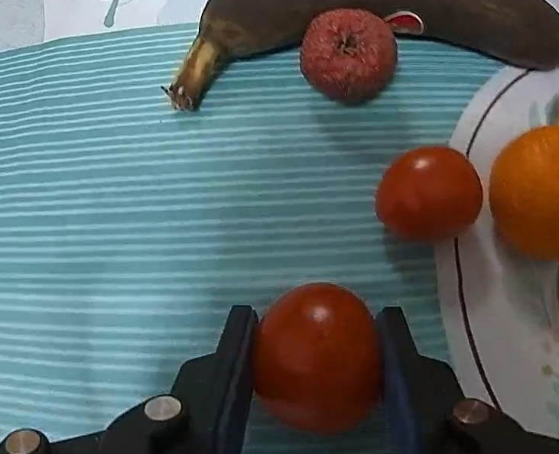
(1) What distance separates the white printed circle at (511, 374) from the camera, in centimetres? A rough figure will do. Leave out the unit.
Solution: 12
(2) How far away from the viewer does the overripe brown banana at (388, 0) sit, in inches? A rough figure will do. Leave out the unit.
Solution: 6
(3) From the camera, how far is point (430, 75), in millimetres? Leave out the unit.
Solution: 161
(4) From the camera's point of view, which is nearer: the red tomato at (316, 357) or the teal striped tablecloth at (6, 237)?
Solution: red tomato
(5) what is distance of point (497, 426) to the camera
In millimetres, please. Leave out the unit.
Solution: 69
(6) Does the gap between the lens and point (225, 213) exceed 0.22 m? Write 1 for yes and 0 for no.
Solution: 0
